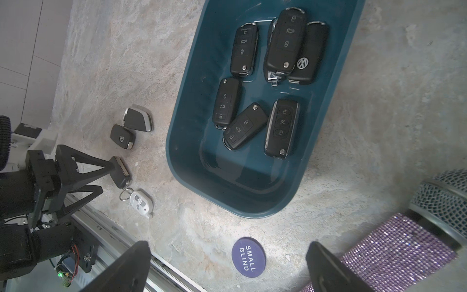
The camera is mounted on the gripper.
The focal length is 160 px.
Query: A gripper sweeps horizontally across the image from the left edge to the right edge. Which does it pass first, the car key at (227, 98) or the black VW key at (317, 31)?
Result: The car key.
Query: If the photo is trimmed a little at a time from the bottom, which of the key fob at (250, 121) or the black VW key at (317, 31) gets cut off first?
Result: The key fob.
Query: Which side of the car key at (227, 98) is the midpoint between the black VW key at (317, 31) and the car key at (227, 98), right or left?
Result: Right.
